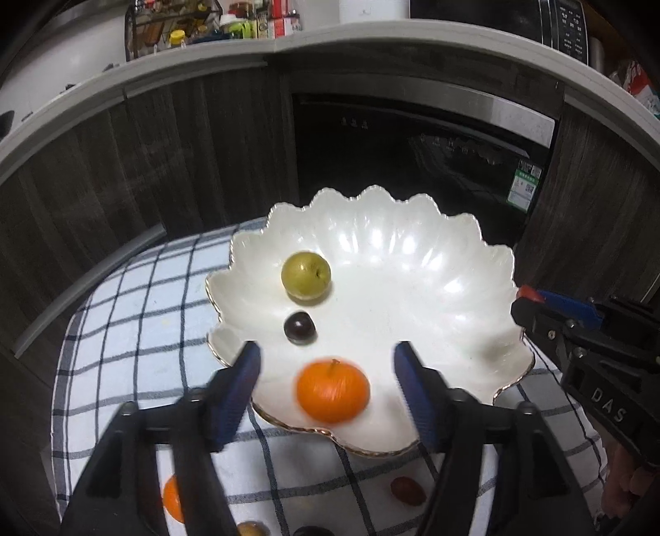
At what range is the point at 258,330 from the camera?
0.712 feet

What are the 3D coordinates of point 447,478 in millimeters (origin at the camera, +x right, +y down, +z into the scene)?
(29, 48, 42)

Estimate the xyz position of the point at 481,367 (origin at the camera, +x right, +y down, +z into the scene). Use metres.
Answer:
(0.131, 0.073, 0.177)

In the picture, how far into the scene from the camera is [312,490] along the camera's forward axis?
0.457 ft

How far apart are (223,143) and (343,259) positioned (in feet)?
1.527

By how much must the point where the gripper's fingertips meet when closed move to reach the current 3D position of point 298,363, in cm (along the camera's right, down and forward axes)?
(-2.3, 3.6, 7.8)

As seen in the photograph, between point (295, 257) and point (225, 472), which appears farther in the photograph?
point (295, 257)

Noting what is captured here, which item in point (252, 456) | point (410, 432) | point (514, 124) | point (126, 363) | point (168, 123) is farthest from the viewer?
point (168, 123)

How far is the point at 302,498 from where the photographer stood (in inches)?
5.28

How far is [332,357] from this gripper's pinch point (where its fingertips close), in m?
0.090

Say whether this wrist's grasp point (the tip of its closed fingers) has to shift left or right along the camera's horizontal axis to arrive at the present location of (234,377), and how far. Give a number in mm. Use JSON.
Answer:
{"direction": "left", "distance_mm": 34}

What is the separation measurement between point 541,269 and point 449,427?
46.8 centimetres

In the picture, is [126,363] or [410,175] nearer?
[126,363]

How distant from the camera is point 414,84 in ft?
1.083

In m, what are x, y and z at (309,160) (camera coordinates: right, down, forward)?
(-0.047, -0.328, 0.634)

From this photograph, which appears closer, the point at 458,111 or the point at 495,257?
the point at 495,257

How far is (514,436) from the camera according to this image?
0.171 ft

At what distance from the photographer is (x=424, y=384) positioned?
8.3cm

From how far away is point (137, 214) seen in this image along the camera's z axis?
0.439 meters

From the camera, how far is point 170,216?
51.1 centimetres

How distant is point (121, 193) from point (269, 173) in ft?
1.365

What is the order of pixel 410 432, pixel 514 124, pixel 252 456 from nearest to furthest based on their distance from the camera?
pixel 410 432
pixel 252 456
pixel 514 124

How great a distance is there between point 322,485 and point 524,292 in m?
0.196

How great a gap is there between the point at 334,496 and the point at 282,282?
196 mm

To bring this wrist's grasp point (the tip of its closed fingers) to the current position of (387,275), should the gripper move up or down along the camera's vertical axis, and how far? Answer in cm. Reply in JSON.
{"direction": "up", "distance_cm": 4.1}

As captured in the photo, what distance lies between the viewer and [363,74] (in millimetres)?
378

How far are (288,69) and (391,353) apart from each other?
0.677 m
